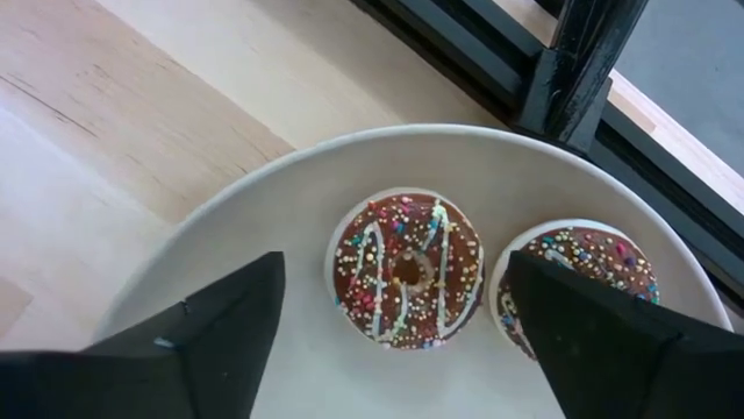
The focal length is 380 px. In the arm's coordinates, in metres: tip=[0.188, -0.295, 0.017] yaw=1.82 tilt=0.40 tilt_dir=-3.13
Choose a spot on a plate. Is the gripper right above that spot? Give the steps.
Plate: pixel (279, 221)
Where the gripper would land: (405, 271)
Error right in the picture: about -0.038 m
Error up in the picture: about 0.015 m
Picture right, in the arm's axes = (cos(yaw), sin(yaw)) = (cos(1.82), sin(1.82)) = (-0.247, 0.969)
Picture up, in the arm's axes = (-sin(yaw), cos(yaw)) = (-0.969, -0.247)
Move = error right * picture right + error up * picture up = -0.038 * (-0.247, 0.969) + 0.015 * (-0.969, -0.247) = (-0.005, -0.041) m
Target = tip + move = (0.188, -0.295) + (-0.005, -0.041) = (0.183, -0.336) m
Length of the move = sqrt((-0.005)^2 + (-0.041)^2) = 0.041 m
Lined up (within 0.02 m)? 0.041 >= 0.02, so no
